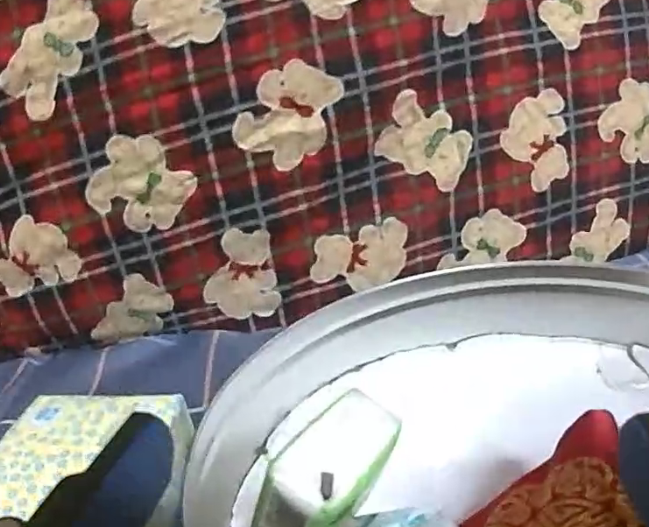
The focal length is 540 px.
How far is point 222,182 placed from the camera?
1.176 feet

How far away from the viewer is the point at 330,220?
0.387 metres

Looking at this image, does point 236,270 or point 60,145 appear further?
point 236,270

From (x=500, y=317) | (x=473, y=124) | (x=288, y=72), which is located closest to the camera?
(x=500, y=317)

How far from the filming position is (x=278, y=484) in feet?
0.495

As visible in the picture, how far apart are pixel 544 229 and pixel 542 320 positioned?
0.457 ft

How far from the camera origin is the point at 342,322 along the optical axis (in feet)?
0.910

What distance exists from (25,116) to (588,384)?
389 millimetres

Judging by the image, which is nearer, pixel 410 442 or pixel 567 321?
pixel 410 442

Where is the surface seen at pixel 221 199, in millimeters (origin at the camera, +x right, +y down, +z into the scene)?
(-72, -44, 363)

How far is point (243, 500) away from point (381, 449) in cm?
8.4

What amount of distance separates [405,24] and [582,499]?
0.998 feet

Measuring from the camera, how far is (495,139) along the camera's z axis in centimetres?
38.0

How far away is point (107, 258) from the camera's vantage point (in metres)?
0.365

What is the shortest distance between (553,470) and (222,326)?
29.1 cm

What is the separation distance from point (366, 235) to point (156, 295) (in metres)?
0.163

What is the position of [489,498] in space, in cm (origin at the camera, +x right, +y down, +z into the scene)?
(7.0, 10.4, 21.1)

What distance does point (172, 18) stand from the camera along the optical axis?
306 millimetres

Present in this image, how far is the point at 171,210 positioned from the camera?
359 mm

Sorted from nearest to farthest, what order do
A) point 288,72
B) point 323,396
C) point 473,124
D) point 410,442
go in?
1. point 410,442
2. point 323,396
3. point 288,72
4. point 473,124

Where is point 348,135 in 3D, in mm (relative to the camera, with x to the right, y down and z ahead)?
(15, -87, 358)

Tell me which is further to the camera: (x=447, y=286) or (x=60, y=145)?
(x=60, y=145)

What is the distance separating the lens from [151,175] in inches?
13.65
